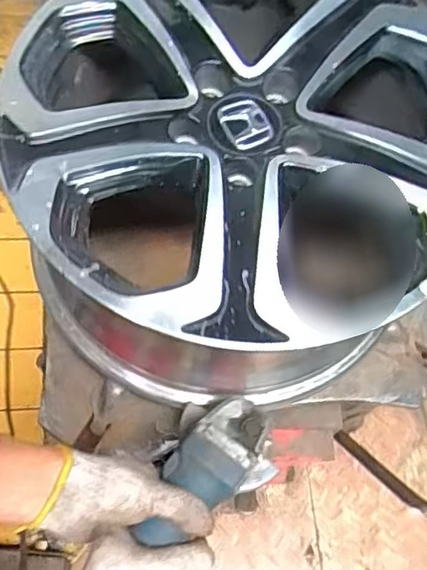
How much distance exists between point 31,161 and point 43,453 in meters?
0.263

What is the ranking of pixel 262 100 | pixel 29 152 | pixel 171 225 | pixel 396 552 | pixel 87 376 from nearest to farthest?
pixel 29 152
pixel 262 100
pixel 87 376
pixel 171 225
pixel 396 552

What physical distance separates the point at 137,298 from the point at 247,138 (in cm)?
20.6

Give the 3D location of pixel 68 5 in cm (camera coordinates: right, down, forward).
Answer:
(-15.0, -28.2, 64.1)

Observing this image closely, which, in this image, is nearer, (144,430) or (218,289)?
(218,289)

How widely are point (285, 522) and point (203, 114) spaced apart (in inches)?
39.56

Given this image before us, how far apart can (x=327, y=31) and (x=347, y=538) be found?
3.514ft

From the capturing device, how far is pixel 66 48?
62.8 cm

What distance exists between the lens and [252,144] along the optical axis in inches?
23.63

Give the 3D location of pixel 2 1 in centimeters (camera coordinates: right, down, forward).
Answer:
(-65.5, -86.7, 191.8)

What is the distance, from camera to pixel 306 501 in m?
1.338

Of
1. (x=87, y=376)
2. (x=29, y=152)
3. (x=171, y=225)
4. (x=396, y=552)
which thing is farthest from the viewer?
(x=396, y=552)

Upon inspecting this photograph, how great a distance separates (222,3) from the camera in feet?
2.352

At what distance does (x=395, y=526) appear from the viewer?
1341 millimetres

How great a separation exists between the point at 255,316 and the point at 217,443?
12.4 cm

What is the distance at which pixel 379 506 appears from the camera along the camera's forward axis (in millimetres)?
1360

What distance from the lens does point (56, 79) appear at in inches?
24.44

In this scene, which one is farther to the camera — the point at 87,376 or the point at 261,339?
the point at 87,376

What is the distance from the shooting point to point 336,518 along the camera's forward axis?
4.364 feet

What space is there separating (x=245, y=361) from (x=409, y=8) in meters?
0.395

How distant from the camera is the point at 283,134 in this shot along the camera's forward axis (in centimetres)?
60.1

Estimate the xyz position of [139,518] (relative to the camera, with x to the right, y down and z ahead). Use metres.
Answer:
(-0.062, 0.195, 0.478)

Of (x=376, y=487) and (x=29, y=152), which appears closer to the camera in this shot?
(x=29, y=152)
